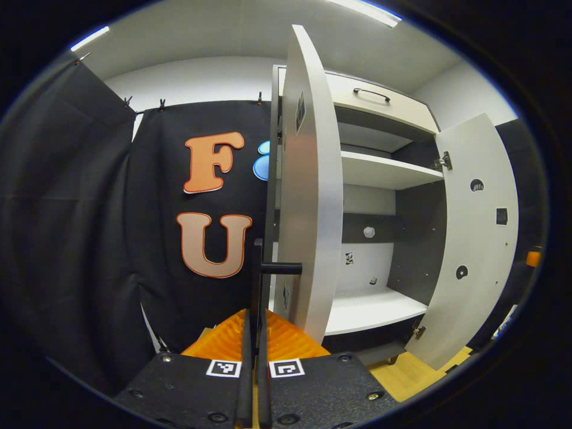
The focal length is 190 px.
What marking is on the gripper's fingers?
Each finger has a black-and-white square fiducial marker on it.
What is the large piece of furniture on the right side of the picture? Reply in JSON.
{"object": "cabinet"}
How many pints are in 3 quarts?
There are 6 pints in 3 quarts.
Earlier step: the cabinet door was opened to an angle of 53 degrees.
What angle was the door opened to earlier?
The door was opened to 53 degrees.
Which is at less depth: the dark handle @ <372, 93> or the spot at <157, 282>?
The dark handle @ <372, 93> is nearer the lens.
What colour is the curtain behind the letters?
The curtain is black.
